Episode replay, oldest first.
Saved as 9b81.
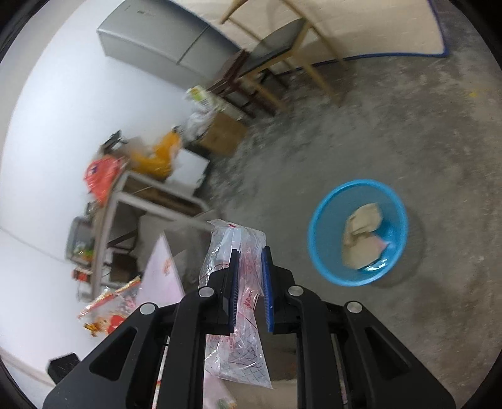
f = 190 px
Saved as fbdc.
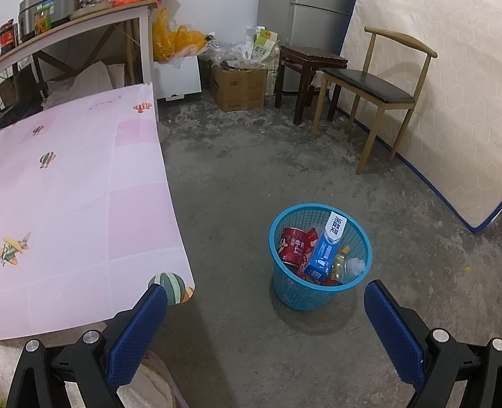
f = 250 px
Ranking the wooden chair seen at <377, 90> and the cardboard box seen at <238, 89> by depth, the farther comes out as the cardboard box.
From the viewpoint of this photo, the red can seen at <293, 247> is 583 mm away.
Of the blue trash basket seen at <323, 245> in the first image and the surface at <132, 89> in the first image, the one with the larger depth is the surface at <132, 89> in the first image.
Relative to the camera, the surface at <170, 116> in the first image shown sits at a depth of 1806 mm.
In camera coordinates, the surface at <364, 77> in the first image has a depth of 687 mm.
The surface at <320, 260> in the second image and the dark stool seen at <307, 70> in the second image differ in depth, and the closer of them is the surface at <320, 260> in the second image.
